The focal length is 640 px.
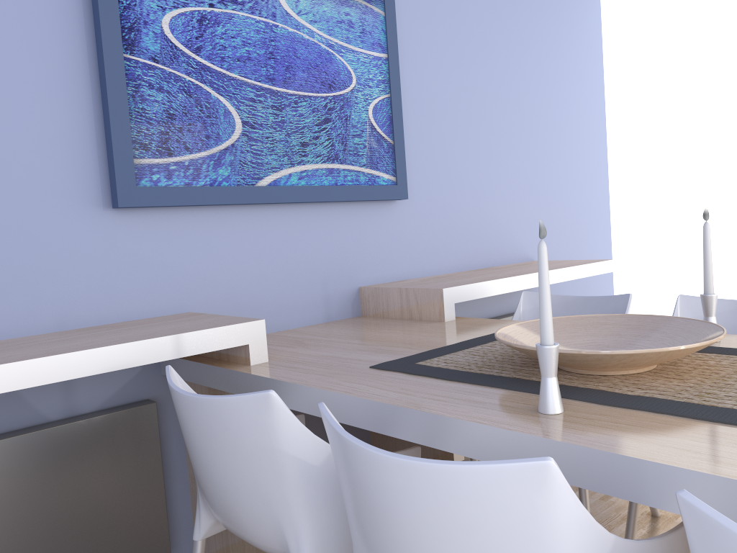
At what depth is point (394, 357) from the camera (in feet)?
5.73

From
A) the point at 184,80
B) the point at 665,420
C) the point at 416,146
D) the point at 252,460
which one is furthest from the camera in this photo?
the point at 416,146

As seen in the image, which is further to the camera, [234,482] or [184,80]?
[184,80]

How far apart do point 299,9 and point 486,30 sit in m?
1.24

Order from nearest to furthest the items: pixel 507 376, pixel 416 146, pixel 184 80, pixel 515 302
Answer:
pixel 507 376 < pixel 184 80 < pixel 416 146 < pixel 515 302

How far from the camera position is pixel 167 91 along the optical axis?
2.02m

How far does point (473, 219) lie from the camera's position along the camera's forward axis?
3.17m

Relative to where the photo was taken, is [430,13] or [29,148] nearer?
[29,148]

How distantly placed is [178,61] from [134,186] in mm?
437

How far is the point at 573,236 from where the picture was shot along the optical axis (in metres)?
3.80

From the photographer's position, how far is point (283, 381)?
5.11 ft

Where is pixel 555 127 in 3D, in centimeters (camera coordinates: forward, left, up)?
(367, -108, 85)

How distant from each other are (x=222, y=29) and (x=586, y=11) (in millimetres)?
2637

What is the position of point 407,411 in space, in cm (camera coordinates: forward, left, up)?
(125, -8, -26)

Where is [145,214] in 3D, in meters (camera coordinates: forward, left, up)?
(2.05, 0.72, 0.20)

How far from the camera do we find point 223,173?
7.08ft

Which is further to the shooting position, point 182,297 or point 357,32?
point 357,32

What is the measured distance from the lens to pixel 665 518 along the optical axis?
2.22 metres

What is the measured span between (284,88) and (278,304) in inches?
31.3

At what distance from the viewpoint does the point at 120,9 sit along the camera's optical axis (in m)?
1.92

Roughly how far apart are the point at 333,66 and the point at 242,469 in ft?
5.66

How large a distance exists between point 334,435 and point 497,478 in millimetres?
296

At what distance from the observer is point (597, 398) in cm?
120
